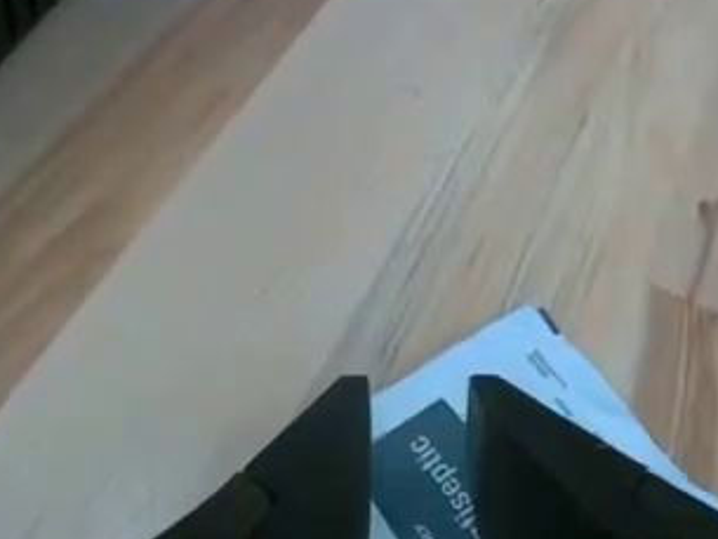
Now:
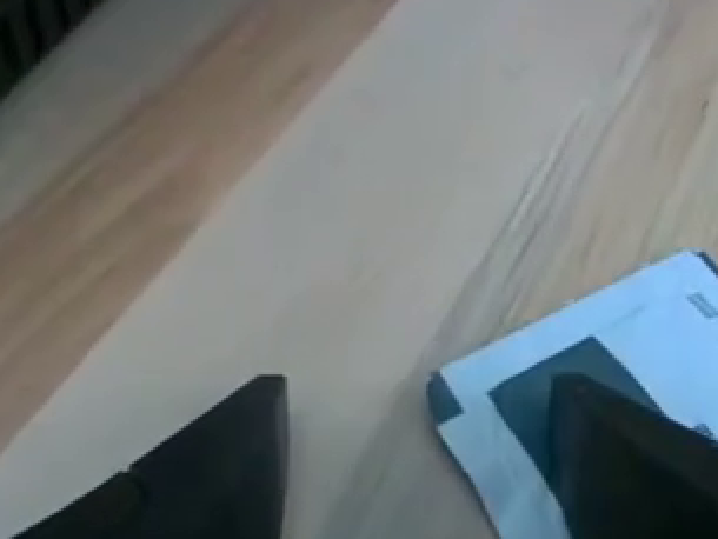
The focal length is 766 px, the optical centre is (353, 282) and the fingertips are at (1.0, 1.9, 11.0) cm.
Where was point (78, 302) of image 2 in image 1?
[19, 323]
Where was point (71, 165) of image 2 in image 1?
[7, 193]
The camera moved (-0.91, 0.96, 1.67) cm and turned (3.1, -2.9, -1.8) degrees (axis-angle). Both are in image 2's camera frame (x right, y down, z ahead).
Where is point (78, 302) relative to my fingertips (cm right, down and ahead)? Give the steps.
Match in image 1: (19, 323)
Lens distortion: small
Corrected for the turn = (19, 323) rotated by (-3.1, 2.9, 1.8) degrees = (61, 354)
Shift in y = 354 - 302 = 52 px
Pixels from centre = 354 - 282 = 72 px
Depth = (focal length * move down - pixels from centre * move ahead) / shift = (766 * 0.96 - 72 * 1.67) / 52 = (735.36 - 120.24) / 52 = 615.12 / 52 = 11.8 cm
Right of the camera = (x - centre x) * depth / focal length = (78 - 353) * 11.8 / 766 = -4.2 cm
Down from the camera = (y - centre y) * depth / focal length = (302 - 282) * 11.8 / 766 = 0.3 cm
From the fingertips = (right, down, depth) - fingertips = (-4.2, 0.3, 11.8) - (1.0, 1.9, 11.0) = (-5.2, -1.6, 0.8) cm
Between the fingers? no
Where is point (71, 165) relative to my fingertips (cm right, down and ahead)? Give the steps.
Match in image 1: (7, 193)
Lens distortion: small
Corrected for the turn = (7, 193) rotated by (-3.1, 2.9, 1.8) degrees = (57, 226)
Shift in y = 226 - 165 = 61 px
Pixels from centre = 226 - 282 = -56 px
Depth = (focal length * move down - pixels from centre * move ahead) / shift = (766 * 0.96 - (-56) * 1.67) / 61 = (735.36 - (-93.52)) / 61 = 828.88 / 61 = 13.6 cm
Right of the camera = (x - centre x) * depth / focal length = (71 - 353) * 13.6 / 766 = -5.0 cm
Down from the camera = (y - centre y) * depth / focal length = (165 - 282) * 13.6 / 766 = -2.1 cm
From the fingertips = (right, down, depth) - fingertips = (-5.0, -2.1, 13.6) - (1.0, 1.9, 11.0) = (-6.0, -4.0, 2.6) cm
Between the fingers? no
